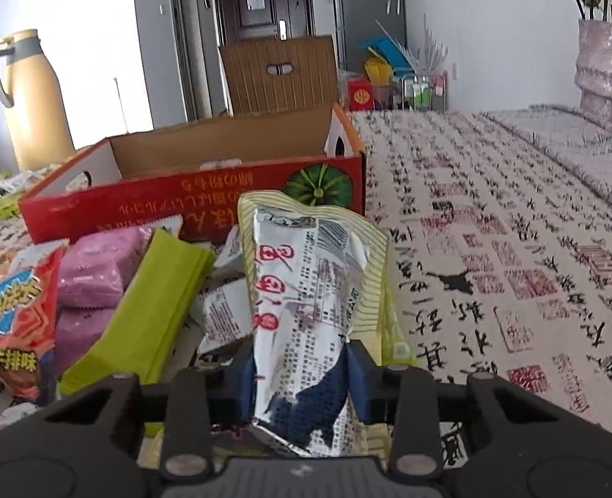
The spot at [543, 157] sits 48.7 cm from the camera.
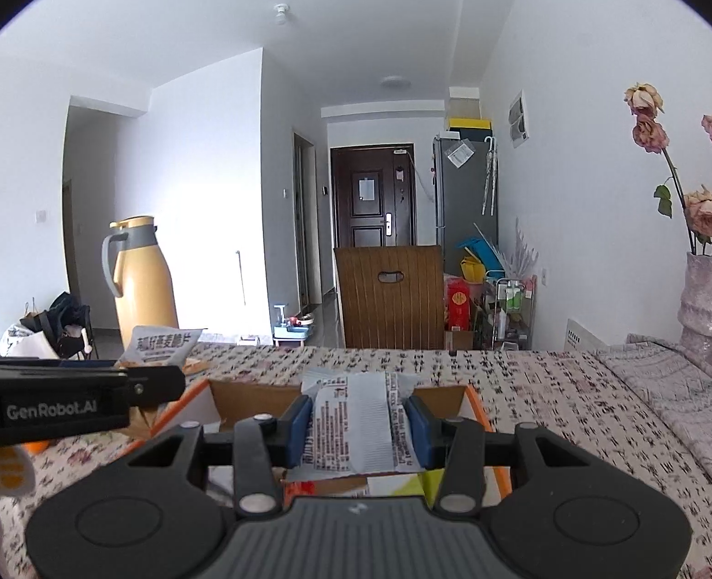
The spot at [587, 565] sits 2.9 cm from the camera.
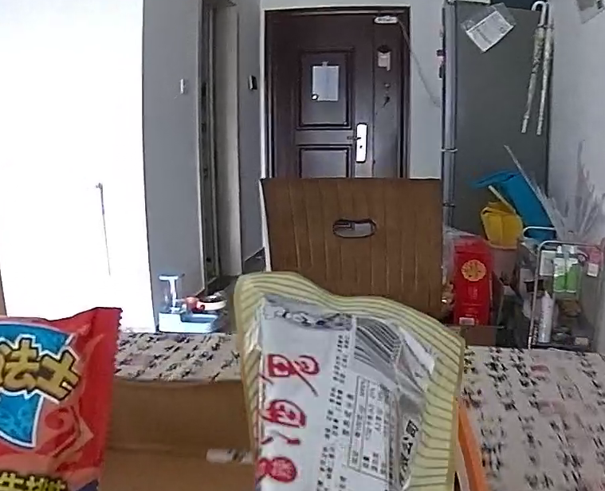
The spot at [216, 29] sits 406.0 cm from the camera.
